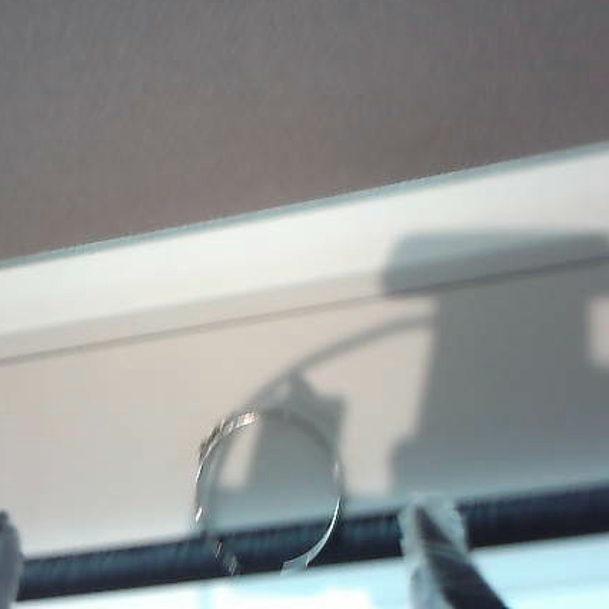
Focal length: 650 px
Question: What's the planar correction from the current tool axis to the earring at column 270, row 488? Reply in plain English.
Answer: To line the gripper up with the earring at column 270, row 488 in its own frame, it should move 0.4 cm to the right and 12.1 cm down.

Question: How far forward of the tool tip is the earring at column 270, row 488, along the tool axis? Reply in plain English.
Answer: The earring at column 270, row 488: 10.5 cm.

